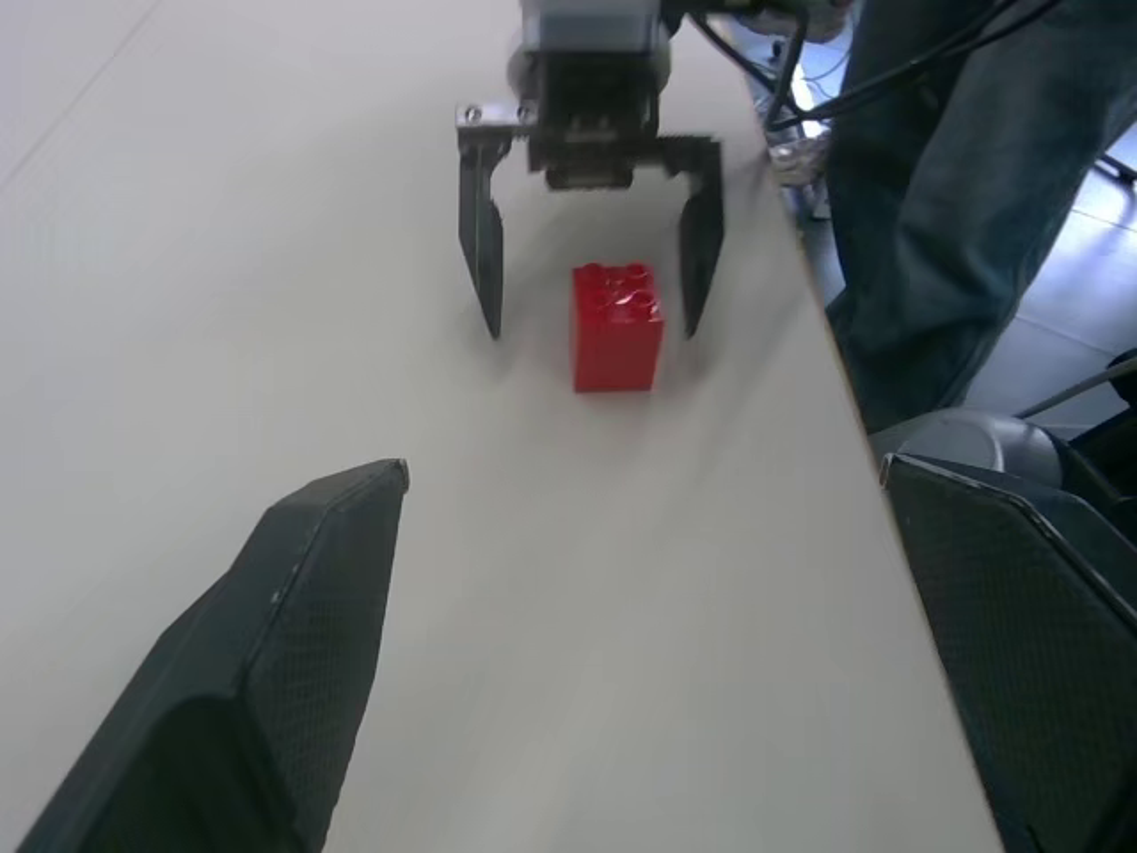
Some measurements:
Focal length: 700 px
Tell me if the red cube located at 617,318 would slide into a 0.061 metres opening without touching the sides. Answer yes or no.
yes
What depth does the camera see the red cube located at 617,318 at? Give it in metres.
0.243 metres
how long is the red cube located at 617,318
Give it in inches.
1.8 inches
